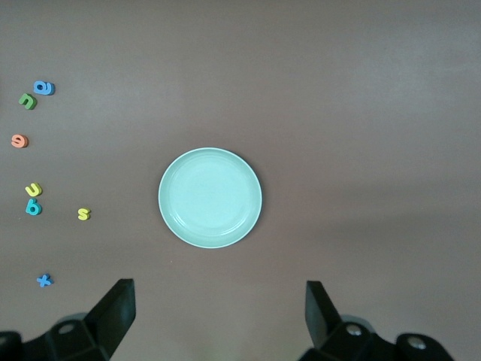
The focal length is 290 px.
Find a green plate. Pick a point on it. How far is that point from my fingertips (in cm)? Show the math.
Where the fingertips would meet: pixel (223, 287), depth ≈ 16.4 cm
Green plate: pixel (211, 197), depth ≈ 57.7 cm
Forward = object depth - fingertip depth = 57.7 - 16.4 = 41.3 cm
Right of the fingertips ≈ -5.0 cm
Down from the fingertips ≈ -2.9 cm
Straight-line distance = sqrt(forward^2 + right^2 + down^2) = sqrt(41.3^2 + (-5.0)^2 + (-2.9)^2) = 41.7 cm
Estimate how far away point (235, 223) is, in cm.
58.2
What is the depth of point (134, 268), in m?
0.61
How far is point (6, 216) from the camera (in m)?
0.60
